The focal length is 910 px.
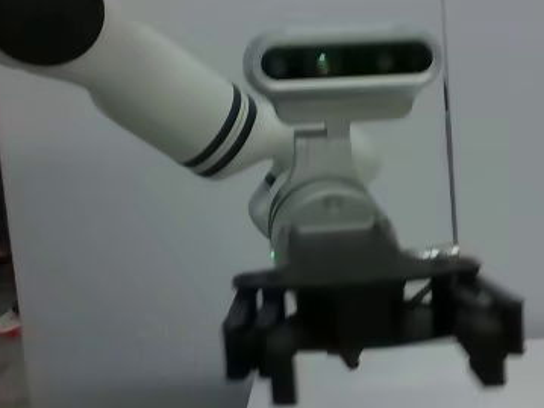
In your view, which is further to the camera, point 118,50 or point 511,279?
point 511,279

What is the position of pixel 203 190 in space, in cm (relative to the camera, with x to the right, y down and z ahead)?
(-6.1, -1.2, 82.6)

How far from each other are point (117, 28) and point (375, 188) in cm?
39.1

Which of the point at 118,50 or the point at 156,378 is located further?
the point at 156,378

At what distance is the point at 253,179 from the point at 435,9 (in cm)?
21.8

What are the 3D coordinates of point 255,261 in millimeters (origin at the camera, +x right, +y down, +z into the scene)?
(-15, 52, 834)

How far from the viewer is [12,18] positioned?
432 mm

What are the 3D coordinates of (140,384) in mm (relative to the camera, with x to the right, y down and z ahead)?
(-121, 166, 860)

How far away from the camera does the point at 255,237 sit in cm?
83.0

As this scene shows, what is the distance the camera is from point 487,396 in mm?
712

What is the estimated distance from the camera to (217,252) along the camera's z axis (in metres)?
0.835

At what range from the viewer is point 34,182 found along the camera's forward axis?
32.87 inches

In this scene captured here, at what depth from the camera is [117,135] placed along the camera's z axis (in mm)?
823

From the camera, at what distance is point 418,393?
0.729m

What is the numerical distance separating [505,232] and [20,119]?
1.451ft

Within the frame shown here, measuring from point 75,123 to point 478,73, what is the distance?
0.358 metres

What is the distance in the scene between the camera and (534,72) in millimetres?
789

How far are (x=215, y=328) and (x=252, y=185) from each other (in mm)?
137

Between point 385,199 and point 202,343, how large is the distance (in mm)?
214

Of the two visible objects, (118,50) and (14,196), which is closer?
(118,50)

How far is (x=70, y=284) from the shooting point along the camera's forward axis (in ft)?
2.782
